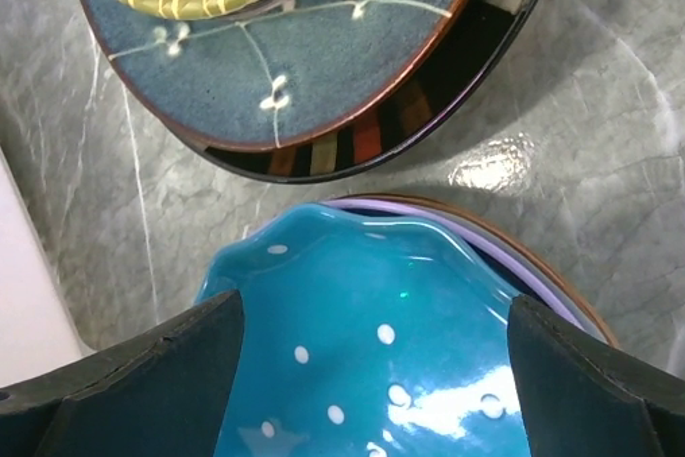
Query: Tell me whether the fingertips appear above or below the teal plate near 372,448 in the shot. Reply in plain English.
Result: The fingertips appear above the teal plate near 372,448 in the shot.
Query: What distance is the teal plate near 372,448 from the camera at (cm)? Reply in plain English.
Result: Roughly 20.7 centimetres.
